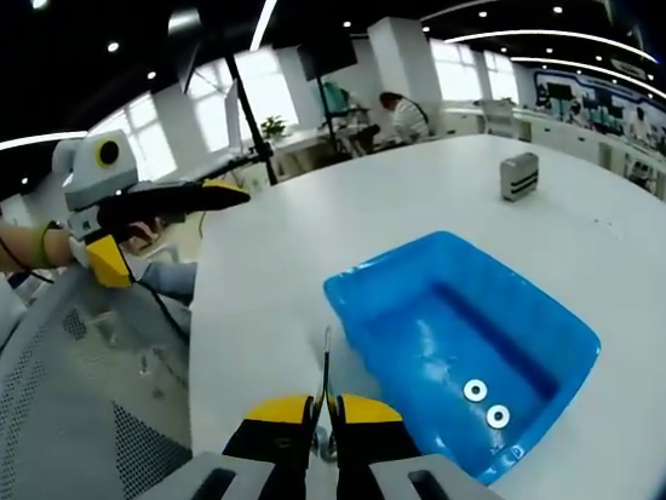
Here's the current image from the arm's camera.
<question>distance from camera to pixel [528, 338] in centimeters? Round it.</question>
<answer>13 centimetres</answer>
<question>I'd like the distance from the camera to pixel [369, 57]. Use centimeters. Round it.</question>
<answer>360 centimetres</answer>
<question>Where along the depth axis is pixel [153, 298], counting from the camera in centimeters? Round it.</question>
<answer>24 centimetres</answer>
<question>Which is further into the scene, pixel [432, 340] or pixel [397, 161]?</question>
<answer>Pixel [397, 161]</answer>
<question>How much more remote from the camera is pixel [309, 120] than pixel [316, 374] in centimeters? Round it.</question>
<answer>378 centimetres</answer>
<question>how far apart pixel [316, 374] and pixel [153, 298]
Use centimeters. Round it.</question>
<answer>21 centimetres</answer>
